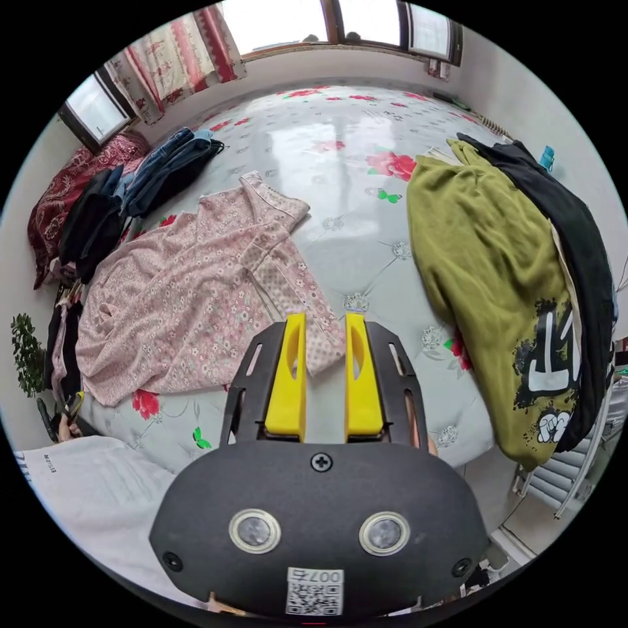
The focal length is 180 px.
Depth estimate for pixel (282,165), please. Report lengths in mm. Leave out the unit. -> 294
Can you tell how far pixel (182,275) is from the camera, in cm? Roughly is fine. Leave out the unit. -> 25
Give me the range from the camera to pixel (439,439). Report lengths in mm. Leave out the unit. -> 161
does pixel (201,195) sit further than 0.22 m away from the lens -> Yes.
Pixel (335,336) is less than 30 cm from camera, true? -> Yes.
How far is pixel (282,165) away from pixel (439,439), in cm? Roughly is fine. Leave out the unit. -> 52
